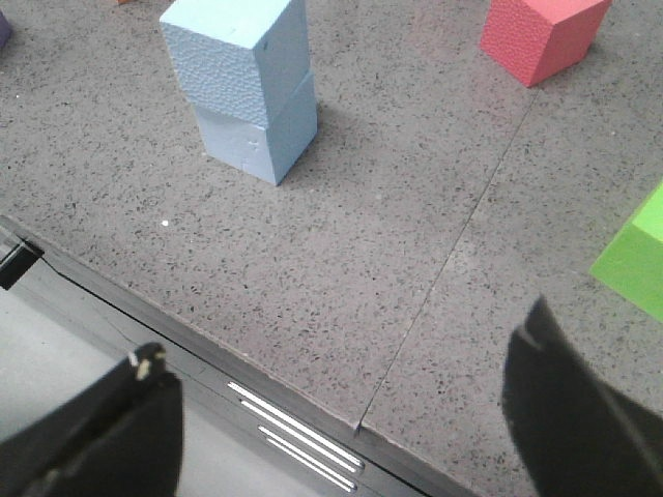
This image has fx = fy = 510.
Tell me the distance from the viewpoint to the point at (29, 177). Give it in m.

0.37 m, roughly.

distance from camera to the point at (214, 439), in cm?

106 cm from the camera.

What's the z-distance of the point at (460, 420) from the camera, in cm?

Roughly 28 cm from the viewpoint.

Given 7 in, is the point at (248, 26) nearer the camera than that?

No.

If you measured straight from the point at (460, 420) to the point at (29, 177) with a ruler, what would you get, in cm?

Around 33 cm.

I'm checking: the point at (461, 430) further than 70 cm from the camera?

No.

